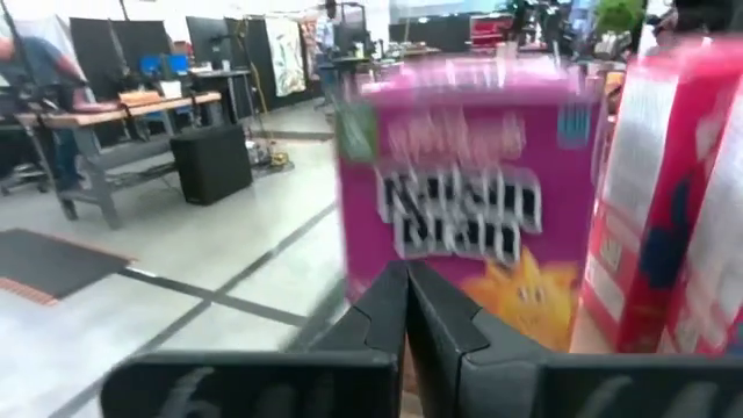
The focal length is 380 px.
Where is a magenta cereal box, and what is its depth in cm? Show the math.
Location: (470, 134)
Edge pixels: (339, 175), (591, 212)
Span in the image = √((591 - 339)² + (212 - 175)²) = 255 px
Physical span ≈ 6.9 cm
Depth = focal length × physical span / span in the image = 380 × 6.9 / 255 = 10.3 cm
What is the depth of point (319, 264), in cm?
215.3
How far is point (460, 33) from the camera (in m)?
4.50
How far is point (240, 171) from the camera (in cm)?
335.0
